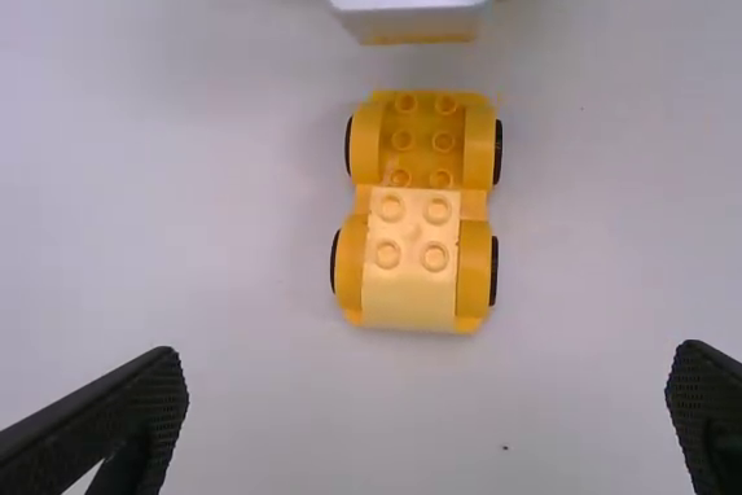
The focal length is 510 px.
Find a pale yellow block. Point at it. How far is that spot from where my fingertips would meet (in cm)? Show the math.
Where the fingertips would meet: pixel (428, 372), depth: about 9.5 cm
Pale yellow block: pixel (409, 262), depth: about 16.8 cm
Ahead = object depth - fingertip depth = 16.8 - 9.5 = 7.3 cm
Right of the fingertips: about -0.6 cm
Down from the fingertips: about -1.0 cm
Total distance = sqrt(ahead^2 + right^2 + down^2) = sqrt(7.3^2 + (-0.6)^2 + (-1.0)^2) = 7.4 cm
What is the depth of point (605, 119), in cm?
22.2
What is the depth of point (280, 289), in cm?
20.8
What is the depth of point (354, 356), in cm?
19.8
